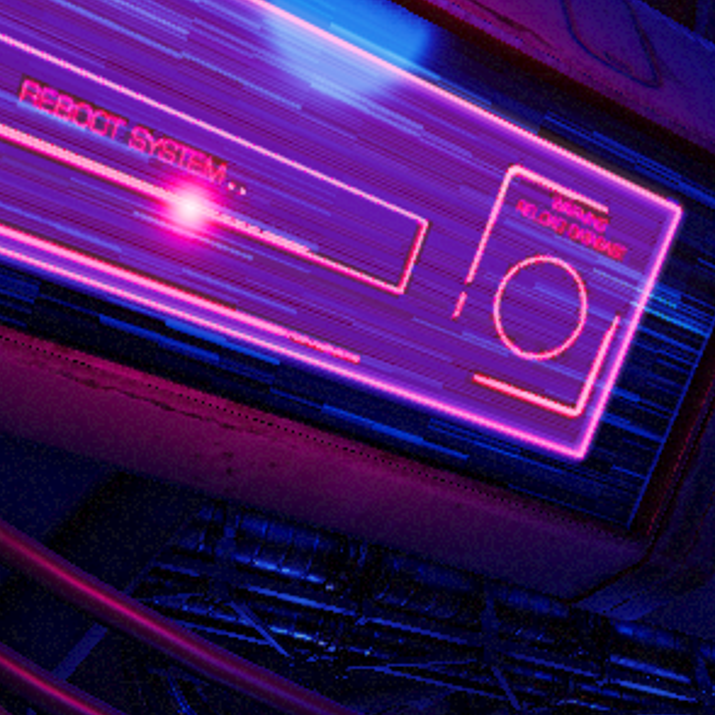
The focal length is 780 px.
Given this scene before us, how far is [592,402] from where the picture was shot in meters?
3.02

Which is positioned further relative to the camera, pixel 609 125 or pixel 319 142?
pixel 609 125

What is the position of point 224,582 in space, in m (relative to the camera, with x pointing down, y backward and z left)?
(1.76, -5.80, 1.04)

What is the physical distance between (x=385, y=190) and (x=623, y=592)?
1923 millimetres

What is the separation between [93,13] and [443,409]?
1.66 meters

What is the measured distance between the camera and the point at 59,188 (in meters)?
2.37

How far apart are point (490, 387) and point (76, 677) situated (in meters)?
16.5

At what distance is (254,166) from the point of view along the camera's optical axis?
2.55m

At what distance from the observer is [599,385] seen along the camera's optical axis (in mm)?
3018

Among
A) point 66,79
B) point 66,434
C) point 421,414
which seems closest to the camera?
point 66,79

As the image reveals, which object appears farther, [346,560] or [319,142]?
[346,560]

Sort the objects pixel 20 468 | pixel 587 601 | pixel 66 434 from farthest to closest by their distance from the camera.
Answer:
pixel 20 468 > pixel 587 601 > pixel 66 434

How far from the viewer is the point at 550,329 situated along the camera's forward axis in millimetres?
2933

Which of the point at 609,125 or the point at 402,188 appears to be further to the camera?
the point at 609,125

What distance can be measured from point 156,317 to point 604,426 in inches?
67.8

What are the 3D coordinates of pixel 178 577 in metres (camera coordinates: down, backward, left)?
(1.84, -6.17, 1.49)

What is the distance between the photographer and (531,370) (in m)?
2.92

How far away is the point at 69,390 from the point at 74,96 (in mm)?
870

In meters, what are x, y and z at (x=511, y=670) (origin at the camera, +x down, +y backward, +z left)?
(3.00, -7.19, -1.46)

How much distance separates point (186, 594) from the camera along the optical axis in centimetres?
581

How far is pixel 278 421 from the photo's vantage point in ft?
8.31

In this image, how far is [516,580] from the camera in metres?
3.25

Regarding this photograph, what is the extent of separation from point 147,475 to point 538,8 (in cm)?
212
